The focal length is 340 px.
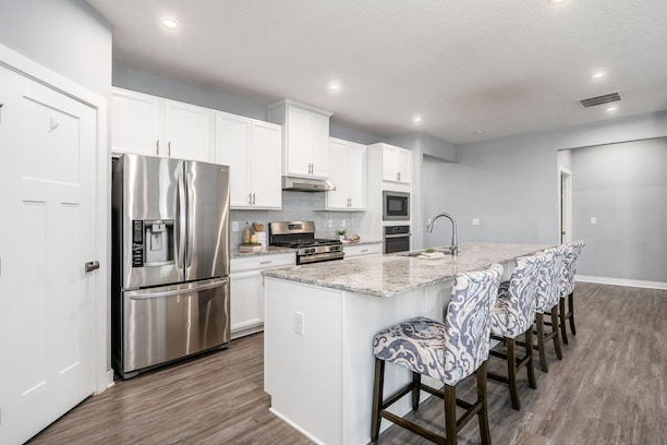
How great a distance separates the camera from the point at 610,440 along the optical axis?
73.0 inches

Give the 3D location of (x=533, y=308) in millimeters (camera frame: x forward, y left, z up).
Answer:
(2445, -1437, -614)

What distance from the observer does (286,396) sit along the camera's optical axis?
2056mm

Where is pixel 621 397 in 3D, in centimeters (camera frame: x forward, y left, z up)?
(230, -195, -118)

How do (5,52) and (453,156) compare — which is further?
(453,156)

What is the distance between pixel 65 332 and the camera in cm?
213

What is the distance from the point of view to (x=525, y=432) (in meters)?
1.92

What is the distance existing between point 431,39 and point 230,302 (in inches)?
114

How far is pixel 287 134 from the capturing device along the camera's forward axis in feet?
13.6

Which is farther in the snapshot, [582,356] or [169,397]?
[582,356]

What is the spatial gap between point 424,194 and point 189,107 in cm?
509

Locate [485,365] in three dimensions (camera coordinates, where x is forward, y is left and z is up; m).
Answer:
(1.83, -0.82, -0.77)

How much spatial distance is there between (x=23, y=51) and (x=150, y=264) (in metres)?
1.54

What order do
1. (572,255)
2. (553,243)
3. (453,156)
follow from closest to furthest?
(572,255) → (553,243) → (453,156)

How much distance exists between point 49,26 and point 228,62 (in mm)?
1359

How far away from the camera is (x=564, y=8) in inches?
90.7

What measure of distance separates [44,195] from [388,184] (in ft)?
13.6

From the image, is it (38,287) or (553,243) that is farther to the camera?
(553,243)

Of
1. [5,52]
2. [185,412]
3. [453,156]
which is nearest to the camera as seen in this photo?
[5,52]

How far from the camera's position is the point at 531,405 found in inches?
87.2

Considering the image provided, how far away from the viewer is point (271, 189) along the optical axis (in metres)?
4.07

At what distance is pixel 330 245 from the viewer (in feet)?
14.1

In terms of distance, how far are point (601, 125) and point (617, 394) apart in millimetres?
4256
